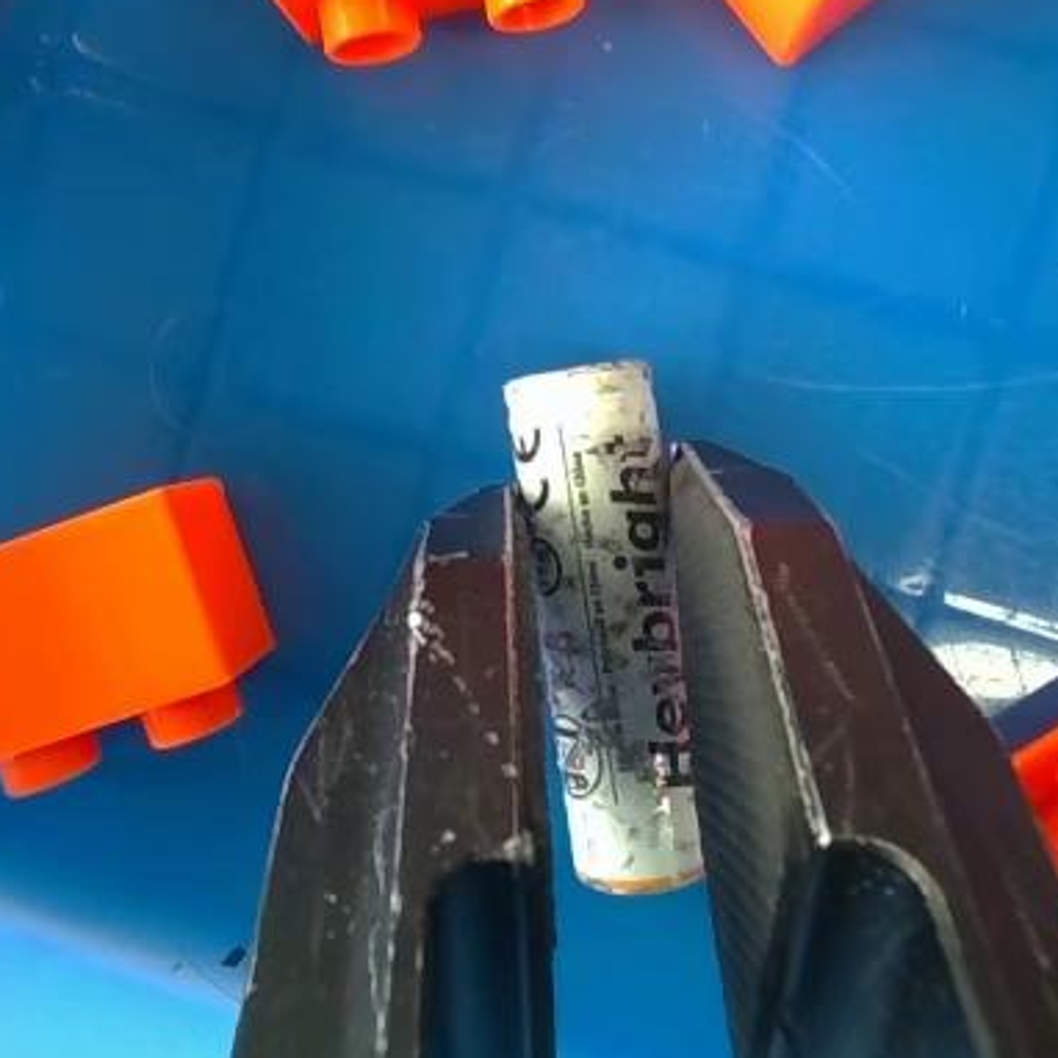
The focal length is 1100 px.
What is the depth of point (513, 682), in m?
0.07
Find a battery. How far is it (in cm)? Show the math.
Position in the image: (591, 452)
Endpoints: (578, 370), (651, 891)
Size in the image = sqrt((651 - 578)^2 + (891 - 370)^2) = 526 px
Physical size ≈ 4.9 cm
Depth = focal length * physical size / size in the image = 1100 * 4.9 / 526 = 10.2 cm
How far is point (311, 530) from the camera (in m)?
0.11
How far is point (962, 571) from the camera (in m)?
0.11
